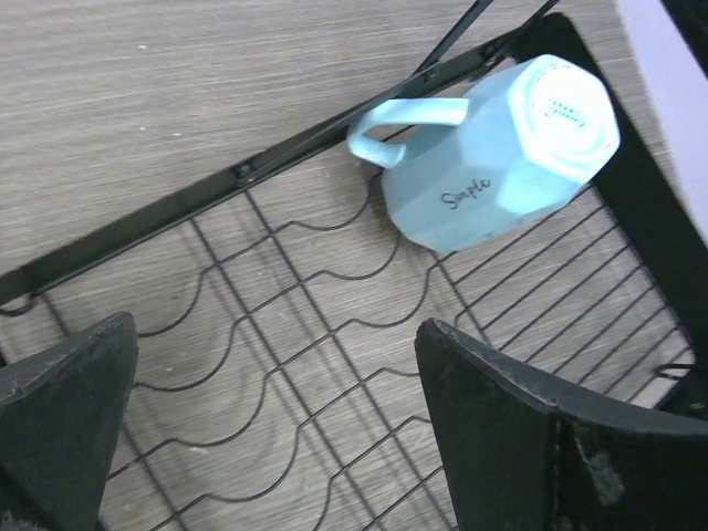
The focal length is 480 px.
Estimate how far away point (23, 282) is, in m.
0.273
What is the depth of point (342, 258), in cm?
32.2
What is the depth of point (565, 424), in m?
0.072
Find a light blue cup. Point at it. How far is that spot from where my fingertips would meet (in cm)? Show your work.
Where the fingertips would meet: at (275, 329), depth ≈ 14.9 cm
Light blue cup: at (510, 144), depth ≈ 21.3 cm
Ahead = object depth - fingertip depth = 21.3 - 14.9 = 6.4 cm
Right of the fingertips ≈ 10.4 cm
Down from the fingertips ≈ -7.5 cm
Distance = sqrt(ahead^2 + right^2 + down^2) = sqrt(6.4^2 + 10.4^2 + (-7.5)^2) = 14.3 cm
